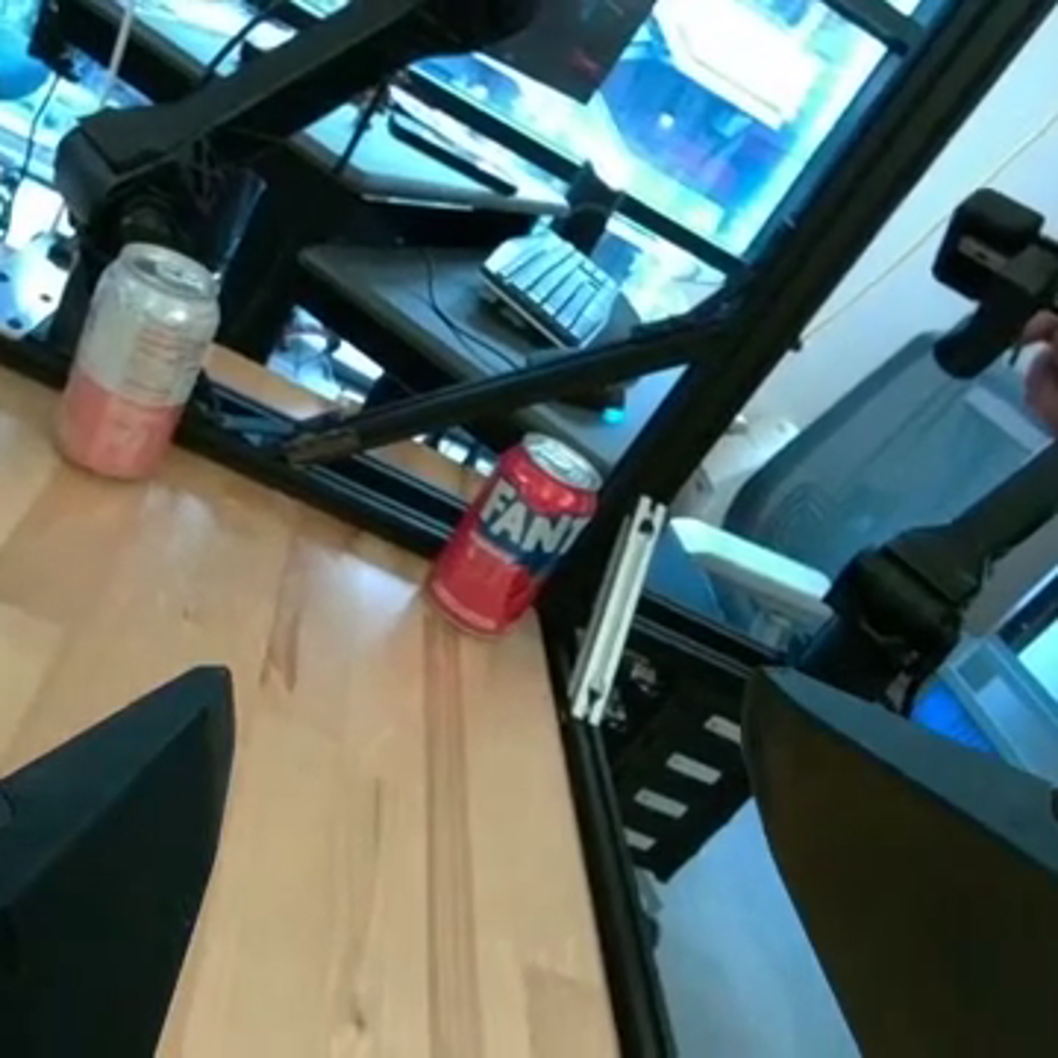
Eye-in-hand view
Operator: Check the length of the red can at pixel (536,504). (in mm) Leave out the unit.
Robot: 127
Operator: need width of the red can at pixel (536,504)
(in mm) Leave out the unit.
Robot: 60
